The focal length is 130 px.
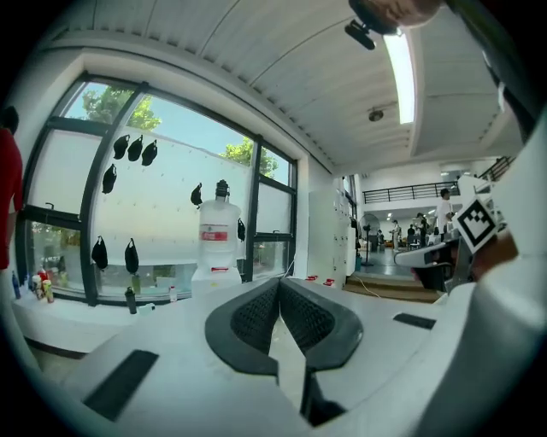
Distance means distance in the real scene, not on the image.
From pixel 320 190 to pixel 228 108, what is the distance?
69.83 inches

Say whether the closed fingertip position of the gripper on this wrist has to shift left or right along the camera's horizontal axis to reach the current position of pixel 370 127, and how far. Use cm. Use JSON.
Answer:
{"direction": "right", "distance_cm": 155.8}

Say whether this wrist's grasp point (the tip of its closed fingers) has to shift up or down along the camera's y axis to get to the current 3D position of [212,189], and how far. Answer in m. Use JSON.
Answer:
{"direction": "up", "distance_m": 0.362}

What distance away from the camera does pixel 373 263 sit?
312.9 cm

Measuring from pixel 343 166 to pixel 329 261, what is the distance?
2.418 m

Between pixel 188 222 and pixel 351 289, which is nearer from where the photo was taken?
pixel 188 222

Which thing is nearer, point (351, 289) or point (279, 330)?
point (279, 330)

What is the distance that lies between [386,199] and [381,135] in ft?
21.100

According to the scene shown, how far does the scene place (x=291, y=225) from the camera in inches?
88.31

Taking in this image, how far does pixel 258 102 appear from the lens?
1303 mm

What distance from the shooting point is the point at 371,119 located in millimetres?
1134

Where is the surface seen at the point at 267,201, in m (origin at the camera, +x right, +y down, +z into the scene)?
(-0.127, -0.245, 1.904)

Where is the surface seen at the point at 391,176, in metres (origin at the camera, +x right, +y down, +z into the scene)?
(6.680, -2.413, 5.896)

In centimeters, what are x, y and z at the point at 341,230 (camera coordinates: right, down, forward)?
(107.9, 22.4, 201.2)

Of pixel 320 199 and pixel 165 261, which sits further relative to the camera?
pixel 320 199

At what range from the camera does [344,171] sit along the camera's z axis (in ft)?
9.487

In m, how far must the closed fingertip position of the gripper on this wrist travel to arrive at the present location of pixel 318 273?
2.026

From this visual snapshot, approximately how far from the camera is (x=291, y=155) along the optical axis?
7.597ft

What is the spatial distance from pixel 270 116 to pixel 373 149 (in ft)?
7.225

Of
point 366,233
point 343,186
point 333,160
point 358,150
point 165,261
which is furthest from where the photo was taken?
point 343,186

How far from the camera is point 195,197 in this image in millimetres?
1194

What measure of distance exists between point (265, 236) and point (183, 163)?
134.3 centimetres

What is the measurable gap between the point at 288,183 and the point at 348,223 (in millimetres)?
1403

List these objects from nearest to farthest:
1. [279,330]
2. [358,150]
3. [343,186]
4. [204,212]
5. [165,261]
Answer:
1. [204,212]
2. [165,261]
3. [279,330]
4. [358,150]
5. [343,186]

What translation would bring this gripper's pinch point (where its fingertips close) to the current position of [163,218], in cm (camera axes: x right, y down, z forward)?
(-105.7, -4.7, 86.9)

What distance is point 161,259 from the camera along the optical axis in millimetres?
933

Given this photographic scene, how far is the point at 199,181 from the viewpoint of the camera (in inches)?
48.80
